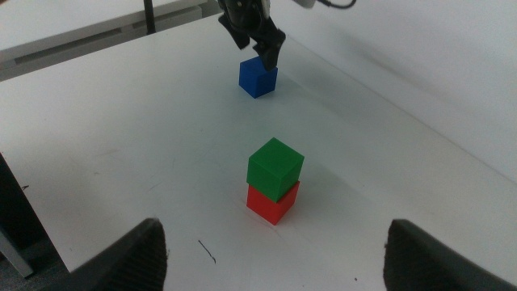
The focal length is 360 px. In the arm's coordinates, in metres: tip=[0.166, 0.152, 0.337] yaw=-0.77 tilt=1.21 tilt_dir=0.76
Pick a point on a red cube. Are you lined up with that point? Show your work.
Red cube: at (271, 210)
Going straight down, the gripper lands: below the picture
Offset right in the picture ~ 0.040 m
Offset up in the picture ~ 0.242 m
Picture right, in the arm's axes = (cos(yaw), sin(yaw)) = (cos(-0.77), sin(-0.77)) = (0.718, -0.696)
Picture up, in the arm's axes = (-sin(yaw), cos(yaw)) = (0.696, 0.718)
Move = offset right * picture right + offset up * picture up = 0.040 * (0.718, -0.696) + 0.242 * (0.696, 0.718) = (0.197, 0.146) m
New position = tip + move = (0.166, 0.152) + (0.197, 0.146) = (0.363, 0.298) m
Length of the move = sqrt(0.197**2 + 0.146**2) = 0.245 m
Lined up (within 0.02 m)? 0.245 >= 0.02, so no
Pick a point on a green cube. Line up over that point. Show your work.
Green cube: at (275, 162)
Going straight down, the gripper lands: below the picture
Offset right in the picture ~ 0.035 m
Offset up in the picture ~ 0.257 m
Picture right, in the arm's axes = (cos(yaw), sin(yaw)) = (cos(-0.77), sin(-0.77)) = (0.718, -0.696)
Picture up, in the arm's axes = (-sin(yaw), cos(yaw)) = (0.696, 0.718)
Move = offset right * picture right + offset up * picture up = 0.035 * (0.718, -0.696) + 0.257 * (0.696, 0.718) = (0.204, 0.160) m
New position = tip + move = (0.166, 0.152) + (0.204, 0.160) = (0.370, 0.312) m
Length of the move = sqrt(0.204**2 + 0.160**2) = 0.259 m
Lined up before the move (within 0.02 m)? 0.259 >= 0.02, so no
